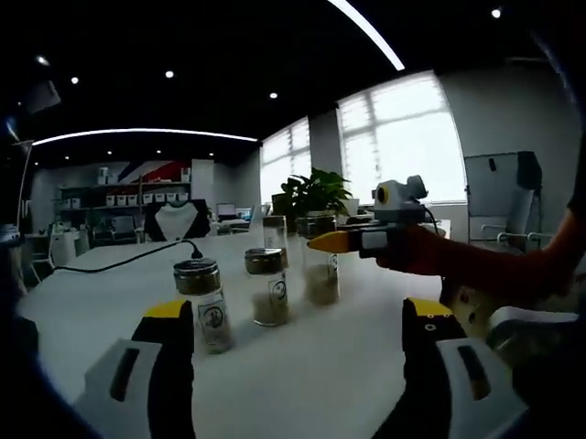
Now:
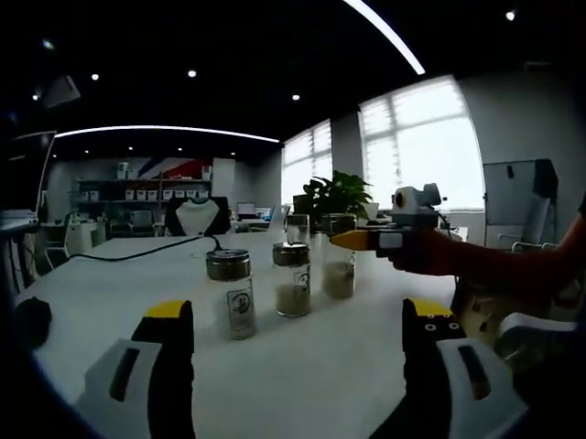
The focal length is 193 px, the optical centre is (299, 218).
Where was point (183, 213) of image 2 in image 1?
[162, 218]
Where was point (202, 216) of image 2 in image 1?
[181, 220]
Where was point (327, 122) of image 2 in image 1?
[305, 119]
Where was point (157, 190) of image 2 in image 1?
[137, 195]
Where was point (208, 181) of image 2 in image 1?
[187, 183]
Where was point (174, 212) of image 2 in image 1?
[153, 217]
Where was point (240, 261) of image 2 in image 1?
[208, 273]
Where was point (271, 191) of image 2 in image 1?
[250, 191]
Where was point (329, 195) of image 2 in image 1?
[307, 193]
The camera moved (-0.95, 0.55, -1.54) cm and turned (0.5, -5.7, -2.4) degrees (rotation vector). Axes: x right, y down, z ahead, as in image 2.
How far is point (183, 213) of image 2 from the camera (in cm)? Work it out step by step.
Match in image 1: (162, 218)
Lens distortion: too large to triangulate
Depth by eye: about 112.3 cm
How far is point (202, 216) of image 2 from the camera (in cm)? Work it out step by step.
Match in image 1: (181, 220)
Lens distortion: too large to triangulate
Depth by eye: about 116.4 cm
